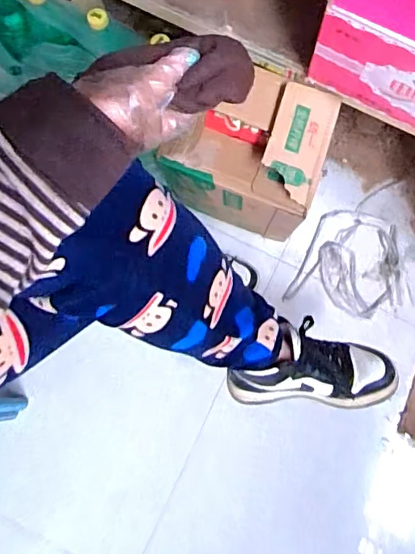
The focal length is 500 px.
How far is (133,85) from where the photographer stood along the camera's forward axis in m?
0.354

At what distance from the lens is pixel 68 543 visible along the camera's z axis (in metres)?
0.911

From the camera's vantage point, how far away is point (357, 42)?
52.0 cm

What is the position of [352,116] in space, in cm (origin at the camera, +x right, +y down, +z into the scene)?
(30.3, -33.8, 98.7)

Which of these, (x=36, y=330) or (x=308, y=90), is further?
(x=308, y=90)

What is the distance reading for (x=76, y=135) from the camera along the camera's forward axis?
347mm

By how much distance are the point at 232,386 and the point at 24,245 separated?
452 millimetres

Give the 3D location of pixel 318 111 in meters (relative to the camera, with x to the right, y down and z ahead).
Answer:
(0.156, -0.234, 0.664)

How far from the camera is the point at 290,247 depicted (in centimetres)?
98.6

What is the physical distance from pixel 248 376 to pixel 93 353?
0.562 metres

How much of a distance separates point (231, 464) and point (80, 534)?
1.664 ft

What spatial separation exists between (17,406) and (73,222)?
0.673m

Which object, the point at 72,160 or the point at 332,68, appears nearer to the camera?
the point at 72,160

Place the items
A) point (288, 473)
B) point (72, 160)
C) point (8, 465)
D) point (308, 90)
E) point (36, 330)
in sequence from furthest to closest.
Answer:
point (288, 473)
point (8, 465)
point (308, 90)
point (36, 330)
point (72, 160)

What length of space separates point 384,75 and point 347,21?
9.3 cm

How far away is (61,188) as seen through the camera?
0.343m

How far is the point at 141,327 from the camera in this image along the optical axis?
1.587ft

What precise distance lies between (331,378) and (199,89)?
0.456 metres

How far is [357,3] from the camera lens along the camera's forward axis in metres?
0.482

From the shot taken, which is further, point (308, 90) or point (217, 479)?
point (217, 479)

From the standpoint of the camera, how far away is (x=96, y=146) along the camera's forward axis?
0.348 m

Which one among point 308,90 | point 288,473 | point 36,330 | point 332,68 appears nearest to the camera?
point 36,330

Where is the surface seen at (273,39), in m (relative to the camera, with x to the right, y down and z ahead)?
(0.093, -0.333, 0.650)
